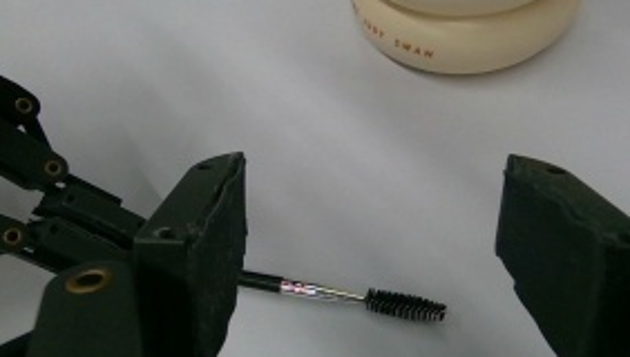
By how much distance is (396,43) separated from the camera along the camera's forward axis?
20.2 centimetres

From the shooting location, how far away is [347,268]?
177 millimetres

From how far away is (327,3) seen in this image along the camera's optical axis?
0.837 feet

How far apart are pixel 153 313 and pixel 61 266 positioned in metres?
0.112

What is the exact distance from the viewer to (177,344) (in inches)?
2.84

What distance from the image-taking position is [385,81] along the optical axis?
21.9cm

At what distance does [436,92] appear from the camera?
0.209 m

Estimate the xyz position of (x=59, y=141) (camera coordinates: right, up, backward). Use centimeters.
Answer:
(-12.7, 1.9, -24.3)

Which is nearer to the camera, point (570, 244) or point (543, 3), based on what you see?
point (570, 244)

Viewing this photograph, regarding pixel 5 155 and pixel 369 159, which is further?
pixel 369 159

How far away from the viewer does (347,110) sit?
0.705 feet

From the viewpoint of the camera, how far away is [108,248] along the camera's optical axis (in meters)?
0.168

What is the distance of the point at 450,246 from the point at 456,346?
0.034 metres

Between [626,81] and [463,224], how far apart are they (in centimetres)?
9.4

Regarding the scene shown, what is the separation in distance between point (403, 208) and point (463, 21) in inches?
2.97

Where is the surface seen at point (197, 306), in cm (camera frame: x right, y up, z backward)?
(-1.7, -1.8, -7.1)

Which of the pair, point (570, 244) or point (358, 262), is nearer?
point (570, 244)

